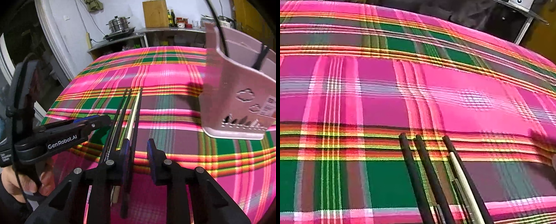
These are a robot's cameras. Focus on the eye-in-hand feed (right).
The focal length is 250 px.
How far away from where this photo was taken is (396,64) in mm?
270

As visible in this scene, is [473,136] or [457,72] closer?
[473,136]

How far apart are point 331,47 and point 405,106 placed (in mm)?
121

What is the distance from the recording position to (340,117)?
18.0 cm

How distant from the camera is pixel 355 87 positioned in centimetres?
21.9

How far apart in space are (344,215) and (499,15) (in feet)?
5.334

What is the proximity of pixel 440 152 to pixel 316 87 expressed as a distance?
0.379 feet

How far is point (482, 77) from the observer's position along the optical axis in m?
0.312

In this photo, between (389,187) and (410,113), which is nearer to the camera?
(389,187)

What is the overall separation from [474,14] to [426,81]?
140.4 cm

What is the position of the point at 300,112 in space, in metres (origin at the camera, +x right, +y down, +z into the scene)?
(-0.086, -0.004, 0.175)

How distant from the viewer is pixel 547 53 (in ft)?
4.866

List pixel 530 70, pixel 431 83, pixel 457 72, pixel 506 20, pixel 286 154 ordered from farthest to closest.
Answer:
pixel 506 20, pixel 530 70, pixel 457 72, pixel 431 83, pixel 286 154

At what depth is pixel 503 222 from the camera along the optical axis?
0.152 metres

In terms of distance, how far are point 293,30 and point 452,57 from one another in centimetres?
20.7

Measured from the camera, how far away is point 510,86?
12.84 inches

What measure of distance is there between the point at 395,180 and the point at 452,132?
0.073 m

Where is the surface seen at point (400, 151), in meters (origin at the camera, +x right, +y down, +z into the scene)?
(-0.012, 0.027, 0.175)

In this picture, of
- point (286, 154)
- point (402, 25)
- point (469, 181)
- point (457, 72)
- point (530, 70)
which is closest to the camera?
point (286, 154)

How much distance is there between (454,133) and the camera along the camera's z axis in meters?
0.207

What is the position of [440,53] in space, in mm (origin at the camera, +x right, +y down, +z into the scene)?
(28, -77, 326)

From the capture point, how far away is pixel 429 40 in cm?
35.4

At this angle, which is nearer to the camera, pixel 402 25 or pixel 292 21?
pixel 292 21
